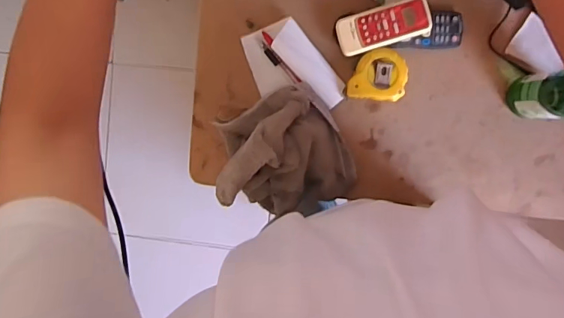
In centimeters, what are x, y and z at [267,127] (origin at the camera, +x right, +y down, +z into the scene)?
(-2.1, -4.4, 60.9)

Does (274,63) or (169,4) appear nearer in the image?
(274,63)

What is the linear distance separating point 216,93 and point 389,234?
431mm

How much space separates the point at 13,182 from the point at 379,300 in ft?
0.84

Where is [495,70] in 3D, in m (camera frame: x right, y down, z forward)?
(0.328, -0.137, 0.663)

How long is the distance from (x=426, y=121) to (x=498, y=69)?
134 millimetres

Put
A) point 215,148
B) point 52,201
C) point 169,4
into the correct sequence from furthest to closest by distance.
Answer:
point 169,4 > point 215,148 > point 52,201

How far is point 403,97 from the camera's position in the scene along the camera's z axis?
652 mm

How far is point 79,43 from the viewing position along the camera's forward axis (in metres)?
0.33

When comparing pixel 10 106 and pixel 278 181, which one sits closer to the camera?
pixel 10 106

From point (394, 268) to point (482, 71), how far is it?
0.48 meters

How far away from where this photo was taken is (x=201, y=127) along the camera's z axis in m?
0.70

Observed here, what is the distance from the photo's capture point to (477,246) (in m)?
0.31

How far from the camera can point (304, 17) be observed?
67.6cm

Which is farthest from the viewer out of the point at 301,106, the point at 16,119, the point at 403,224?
the point at 301,106

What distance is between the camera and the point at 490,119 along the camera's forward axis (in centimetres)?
67.4

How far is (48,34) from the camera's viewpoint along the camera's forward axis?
0.32 m

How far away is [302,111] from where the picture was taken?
24.73 inches

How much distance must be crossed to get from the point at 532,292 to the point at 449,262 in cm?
5.0

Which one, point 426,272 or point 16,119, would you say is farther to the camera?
point 16,119

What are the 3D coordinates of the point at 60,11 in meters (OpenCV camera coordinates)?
(-0.164, -0.109, 0.319)

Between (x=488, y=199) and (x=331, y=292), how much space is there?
19.46 inches

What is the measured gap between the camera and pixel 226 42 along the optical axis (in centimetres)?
67.4
